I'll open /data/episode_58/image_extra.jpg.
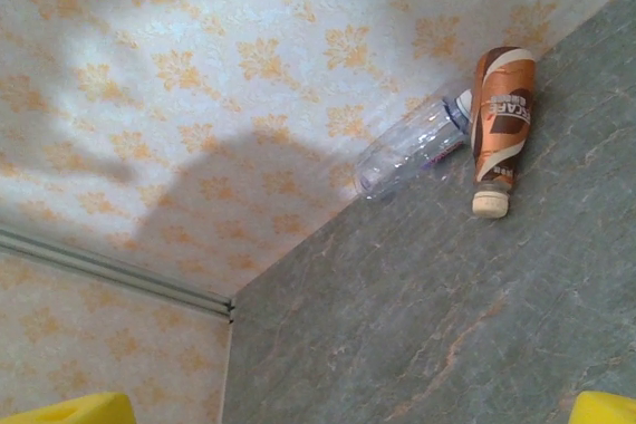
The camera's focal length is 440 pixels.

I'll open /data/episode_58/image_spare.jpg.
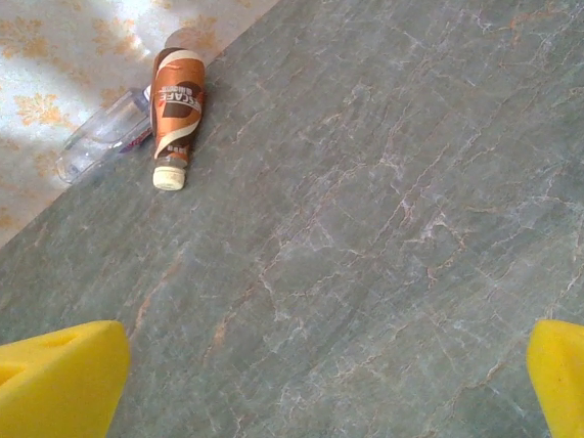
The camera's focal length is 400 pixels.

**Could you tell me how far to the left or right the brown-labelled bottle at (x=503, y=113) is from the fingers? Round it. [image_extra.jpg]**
Right 6 inches.

